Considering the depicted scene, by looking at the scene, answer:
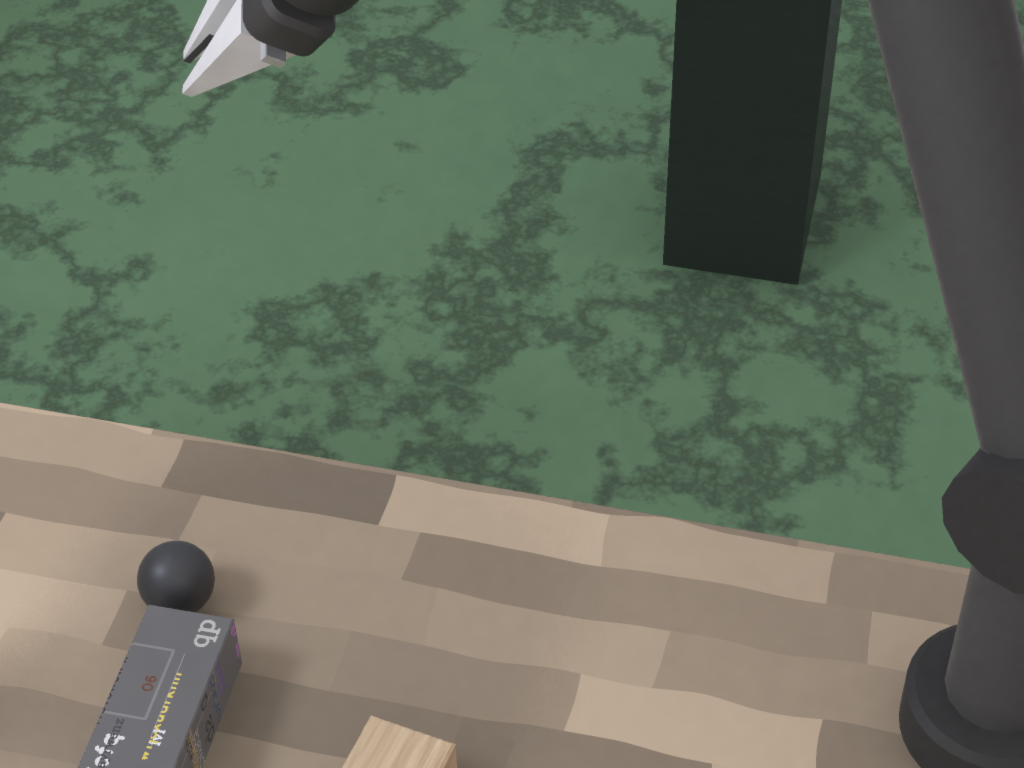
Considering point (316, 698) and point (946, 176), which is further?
point (316, 698)

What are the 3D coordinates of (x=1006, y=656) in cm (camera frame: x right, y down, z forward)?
(22.3, 12.3, 90.4)

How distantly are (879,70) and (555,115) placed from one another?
0.428 m

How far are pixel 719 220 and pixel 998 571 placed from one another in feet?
4.684

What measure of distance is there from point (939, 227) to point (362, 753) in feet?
1.195

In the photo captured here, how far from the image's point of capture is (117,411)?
2179mm

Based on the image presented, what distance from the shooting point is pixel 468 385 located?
2199mm

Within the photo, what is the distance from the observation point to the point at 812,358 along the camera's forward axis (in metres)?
2.220

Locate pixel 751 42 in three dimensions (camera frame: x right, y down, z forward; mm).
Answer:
(248, -354, 2079)

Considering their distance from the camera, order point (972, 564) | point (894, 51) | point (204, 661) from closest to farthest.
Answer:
1. point (894, 51)
2. point (972, 564)
3. point (204, 661)

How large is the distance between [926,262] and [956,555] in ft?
1.445

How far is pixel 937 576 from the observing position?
105.5 centimetres

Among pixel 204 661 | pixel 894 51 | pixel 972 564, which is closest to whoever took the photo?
pixel 894 51

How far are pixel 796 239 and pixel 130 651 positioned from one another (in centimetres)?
139.9

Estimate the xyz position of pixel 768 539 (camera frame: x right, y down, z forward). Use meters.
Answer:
(0.137, 0.083, 1.074)

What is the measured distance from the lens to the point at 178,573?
1.017m

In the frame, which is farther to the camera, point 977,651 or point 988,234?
point 977,651

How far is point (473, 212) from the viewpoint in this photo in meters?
2.402

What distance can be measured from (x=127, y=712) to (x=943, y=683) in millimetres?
391

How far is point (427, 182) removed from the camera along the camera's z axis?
244.2 cm

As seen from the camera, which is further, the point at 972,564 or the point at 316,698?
the point at 316,698

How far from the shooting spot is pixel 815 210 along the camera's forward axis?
2.395m

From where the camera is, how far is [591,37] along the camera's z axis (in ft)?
8.680
